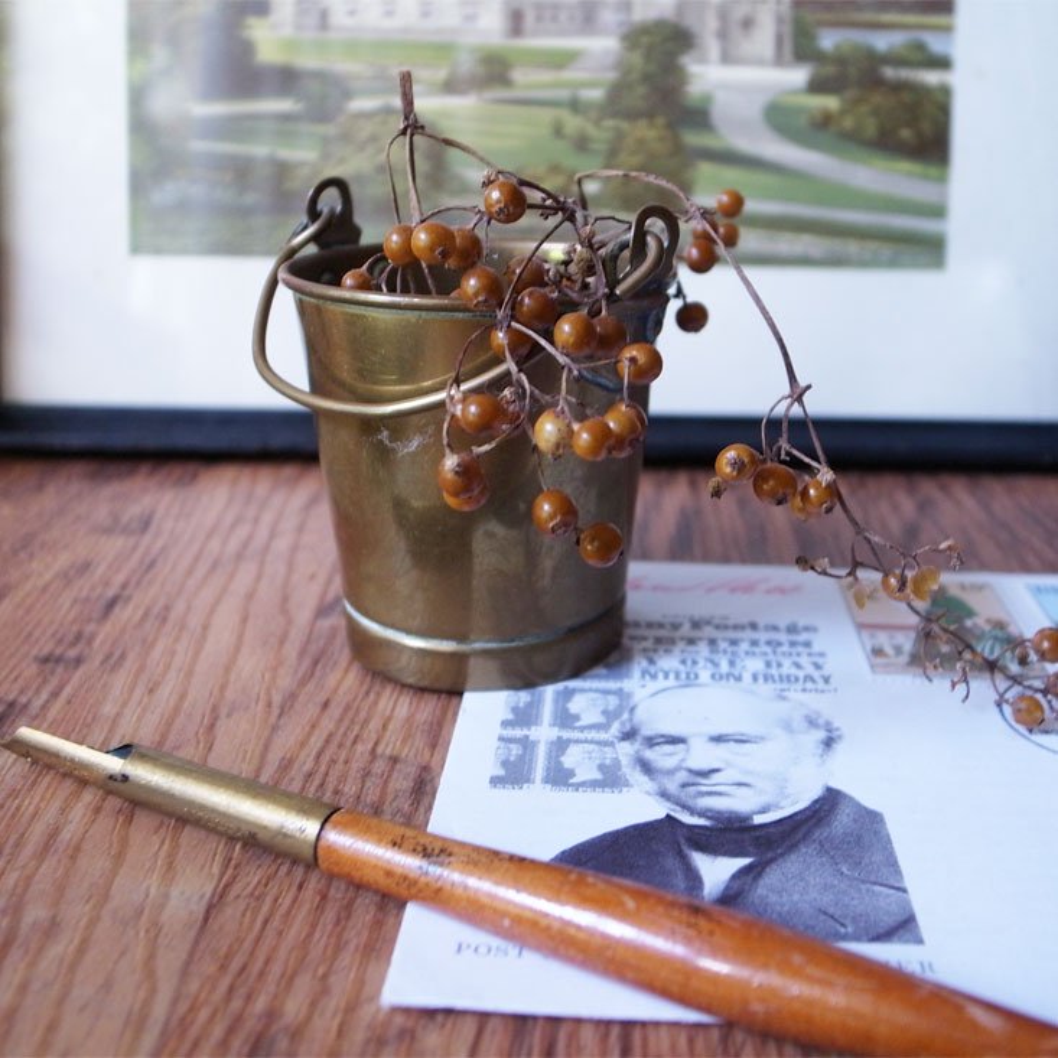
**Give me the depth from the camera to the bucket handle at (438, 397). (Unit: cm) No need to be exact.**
29 cm.

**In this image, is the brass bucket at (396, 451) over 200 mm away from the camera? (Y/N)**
Y.

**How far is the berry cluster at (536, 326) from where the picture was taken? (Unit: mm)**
290 mm.

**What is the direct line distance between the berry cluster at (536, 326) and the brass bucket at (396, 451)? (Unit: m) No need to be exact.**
0.04 m.

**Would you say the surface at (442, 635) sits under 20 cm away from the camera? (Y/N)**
N.

